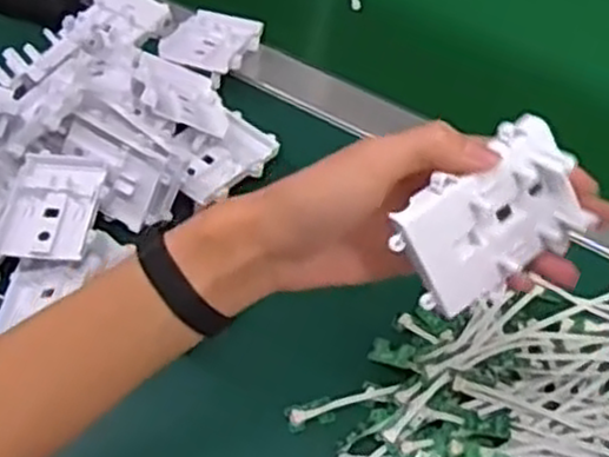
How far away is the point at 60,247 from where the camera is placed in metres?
0.577

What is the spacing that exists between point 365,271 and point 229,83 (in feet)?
1.053

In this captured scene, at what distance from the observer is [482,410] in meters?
0.542

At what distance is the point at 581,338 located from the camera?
57.8 cm

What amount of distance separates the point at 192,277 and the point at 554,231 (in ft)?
0.564

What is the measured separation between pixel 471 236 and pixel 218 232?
4.63 inches

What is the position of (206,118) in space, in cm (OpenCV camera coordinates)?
(-7.2, -8.2, 64.1)

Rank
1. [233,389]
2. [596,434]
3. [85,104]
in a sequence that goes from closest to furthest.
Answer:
[596,434] < [85,104] < [233,389]

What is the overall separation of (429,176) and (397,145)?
0.075ft

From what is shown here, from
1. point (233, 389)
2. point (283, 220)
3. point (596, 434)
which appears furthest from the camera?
point (233, 389)

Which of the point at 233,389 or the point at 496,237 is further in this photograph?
the point at 233,389

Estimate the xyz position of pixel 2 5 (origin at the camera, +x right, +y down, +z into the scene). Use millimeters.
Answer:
(-272, -201, 778)

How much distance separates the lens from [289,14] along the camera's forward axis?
6.569 ft

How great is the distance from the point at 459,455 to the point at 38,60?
41.6cm

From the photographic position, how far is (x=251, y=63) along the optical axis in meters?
0.740

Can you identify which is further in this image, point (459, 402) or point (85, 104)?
point (85, 104)

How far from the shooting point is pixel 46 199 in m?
0.596

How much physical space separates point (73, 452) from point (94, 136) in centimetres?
22.5

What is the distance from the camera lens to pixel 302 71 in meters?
0.768

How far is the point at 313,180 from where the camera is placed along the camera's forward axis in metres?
0.383

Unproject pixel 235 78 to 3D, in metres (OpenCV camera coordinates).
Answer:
(-0.057, -0.123, 0.706)

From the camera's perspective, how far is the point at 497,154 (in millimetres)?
378

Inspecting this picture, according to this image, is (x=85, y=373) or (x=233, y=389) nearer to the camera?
(x=85, y=373)
